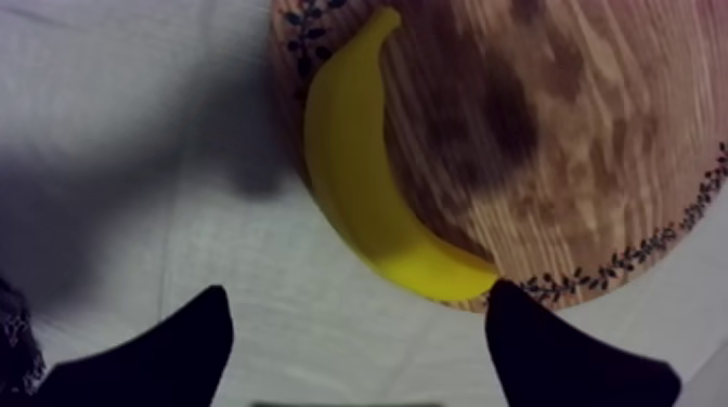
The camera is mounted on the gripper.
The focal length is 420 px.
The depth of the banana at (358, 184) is 6.3 inches.
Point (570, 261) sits 9.2 inches from the camera.
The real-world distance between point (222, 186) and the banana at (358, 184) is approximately 3.1 inches.
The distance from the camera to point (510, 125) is 7.8 inches.
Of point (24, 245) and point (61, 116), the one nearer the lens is point (61, 116).
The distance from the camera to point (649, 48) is 7.2 inches.
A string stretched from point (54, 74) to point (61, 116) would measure 0.9 inches.
